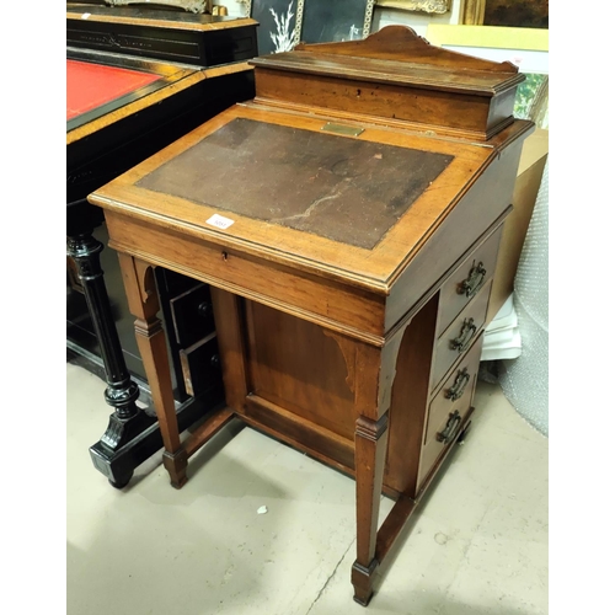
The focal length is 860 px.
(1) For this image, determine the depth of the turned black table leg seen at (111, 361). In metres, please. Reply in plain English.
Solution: Depth: 1.78 meters.
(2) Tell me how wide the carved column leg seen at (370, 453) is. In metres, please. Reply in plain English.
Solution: Probably around 0.05 meters.
